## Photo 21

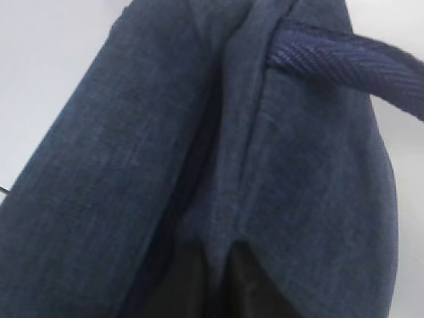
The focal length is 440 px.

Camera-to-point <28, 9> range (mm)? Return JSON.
{"answer_mm": 357}
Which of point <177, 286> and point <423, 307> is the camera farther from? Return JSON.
{"answer": "point <423, 307>"}
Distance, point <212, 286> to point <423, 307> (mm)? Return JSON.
{"answer_mm": 216}
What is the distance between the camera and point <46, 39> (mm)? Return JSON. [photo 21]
{"answer_mm": 369}
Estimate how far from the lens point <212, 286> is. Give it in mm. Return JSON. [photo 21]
{"answer_mm": 102}
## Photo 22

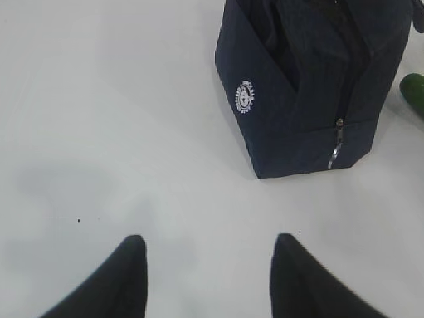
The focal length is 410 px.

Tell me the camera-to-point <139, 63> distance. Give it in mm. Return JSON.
{"answer_mm": 489}
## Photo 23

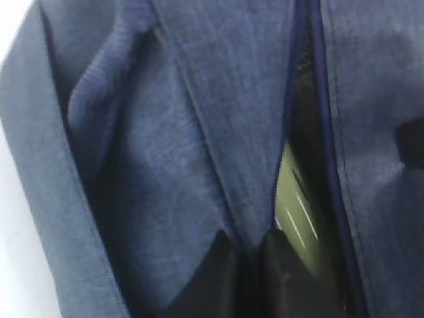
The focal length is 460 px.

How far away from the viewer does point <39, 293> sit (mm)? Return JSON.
{"answer_mm": 262}
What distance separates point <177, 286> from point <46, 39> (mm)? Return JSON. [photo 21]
{"answer_mm": 331}
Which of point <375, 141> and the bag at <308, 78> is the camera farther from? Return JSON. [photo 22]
{"answer": "point <375, 141>"}
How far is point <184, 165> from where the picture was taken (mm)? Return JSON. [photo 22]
{"answer_mm": 399}
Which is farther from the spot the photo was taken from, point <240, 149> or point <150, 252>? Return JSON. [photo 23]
{"answer": "point <150, 252>"}
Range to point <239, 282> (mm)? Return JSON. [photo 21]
{"answer_mm": 93}
